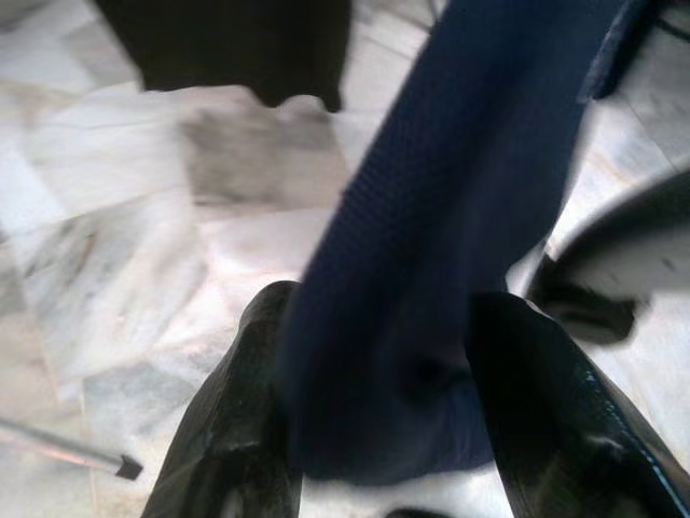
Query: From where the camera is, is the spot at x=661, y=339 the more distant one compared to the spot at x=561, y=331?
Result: yes
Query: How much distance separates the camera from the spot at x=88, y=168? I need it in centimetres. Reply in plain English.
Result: The spot at x=88, y=168 lies at roughly 91.5 cm from the camera.
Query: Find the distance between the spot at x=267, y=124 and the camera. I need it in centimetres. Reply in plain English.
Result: The spot at x=267, y=124 is at a depth of 95.1 cm.
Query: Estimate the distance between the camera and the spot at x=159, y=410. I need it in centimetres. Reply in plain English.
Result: From the viewpoint of this photo, the spot at x=159, y=410 is 73.8 cm away.
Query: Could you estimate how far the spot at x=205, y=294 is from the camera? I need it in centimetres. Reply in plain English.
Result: The distance between the lens and the spot at x=205, y=294 is 81.5 cm.
